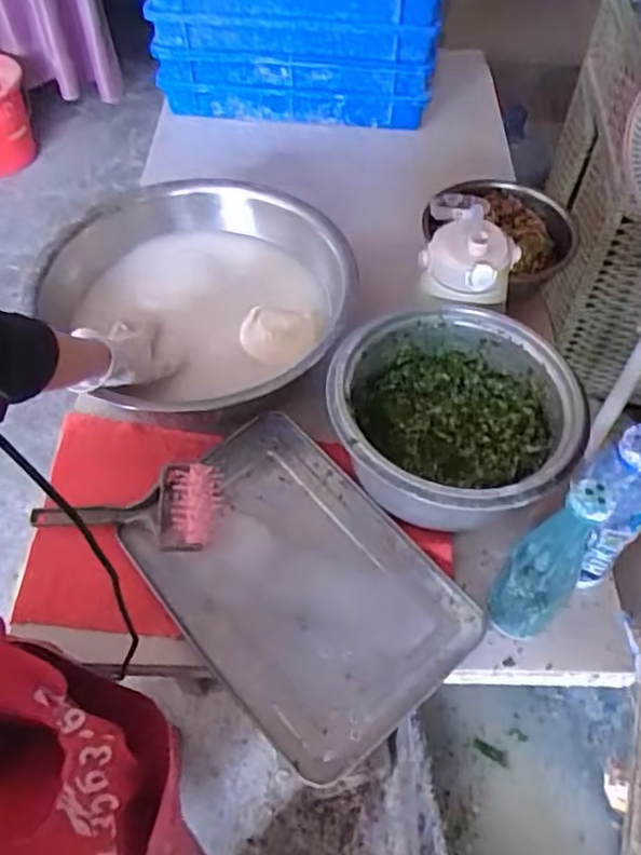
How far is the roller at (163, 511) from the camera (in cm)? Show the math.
Edges: (33, 509), (221, 508)
Actual span ≈ 19.8 cm
Apparent span = √((221 - 33)² + (509 - 508)²) = 188 px
Focal length ≈ 680 px
Distance from the camera = focal length · actual span / apparent span = 680 · 19.8 / 188 = 71.6 cm
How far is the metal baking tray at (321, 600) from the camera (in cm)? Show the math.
Edges: (205, 456), (427, 699)
Actual span ≈ 33.1 cm
Apparent span = √((427 - 205)² + (699 - 456)²) = 329 px
Distance from the camera = focal length · actual span / apparent span = 680 · 33.1 / 329 = 68.4 cm
